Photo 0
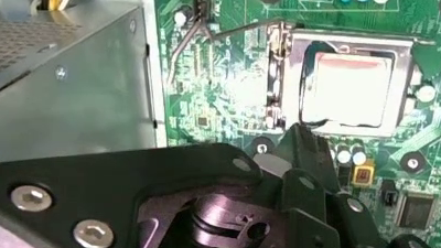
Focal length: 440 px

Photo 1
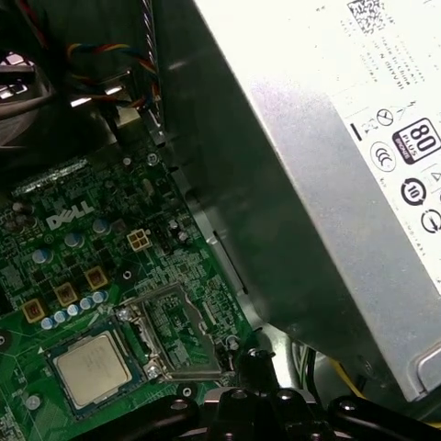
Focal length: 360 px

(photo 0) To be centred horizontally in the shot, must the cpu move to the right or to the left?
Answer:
Left
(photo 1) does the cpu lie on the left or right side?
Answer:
Left
